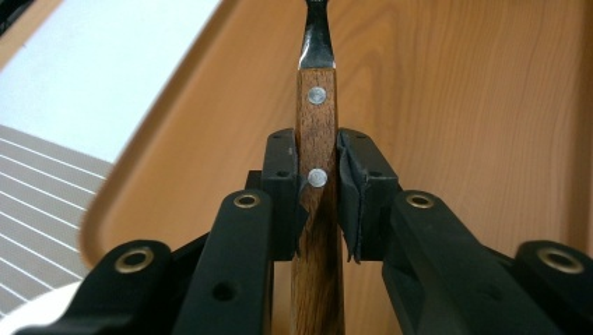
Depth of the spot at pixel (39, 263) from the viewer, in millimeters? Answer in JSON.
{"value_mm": 204}

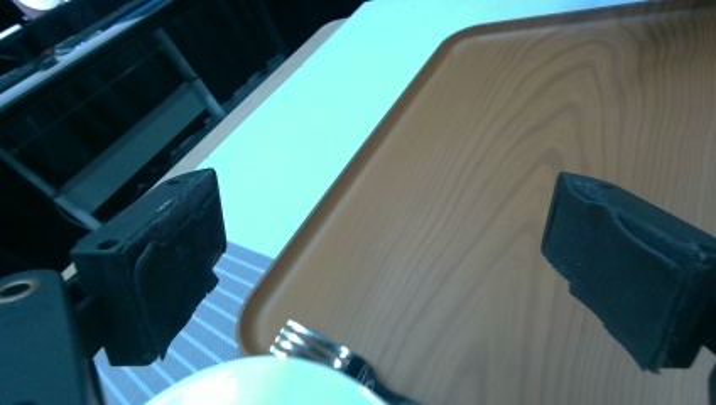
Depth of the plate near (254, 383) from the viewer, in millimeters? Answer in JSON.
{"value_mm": 171}

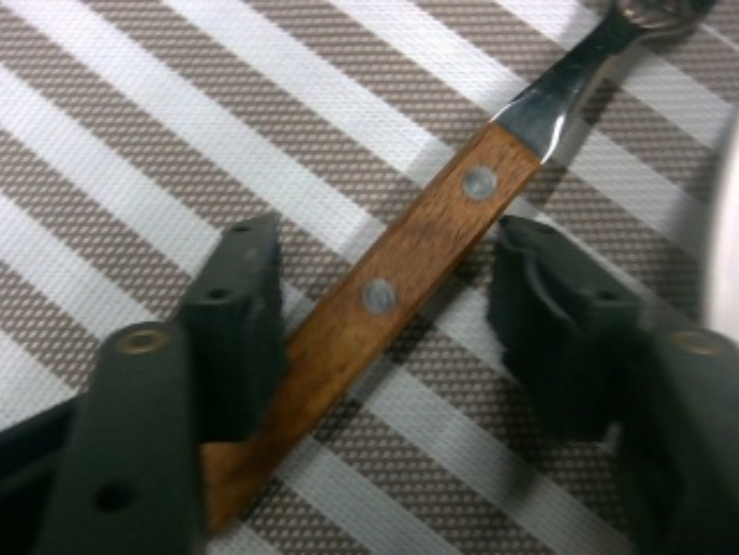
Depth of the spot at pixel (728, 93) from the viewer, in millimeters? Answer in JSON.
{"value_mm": 114}

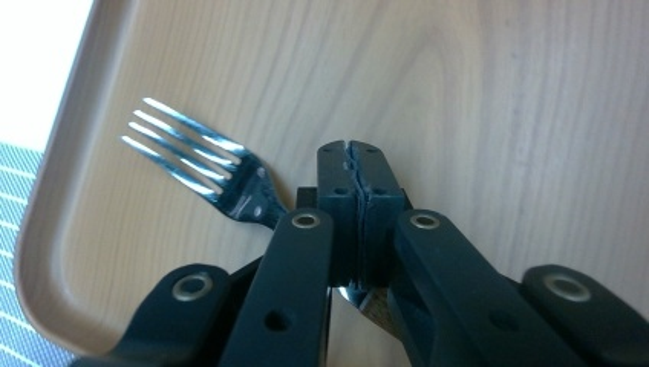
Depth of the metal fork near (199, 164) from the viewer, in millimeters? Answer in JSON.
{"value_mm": 127}

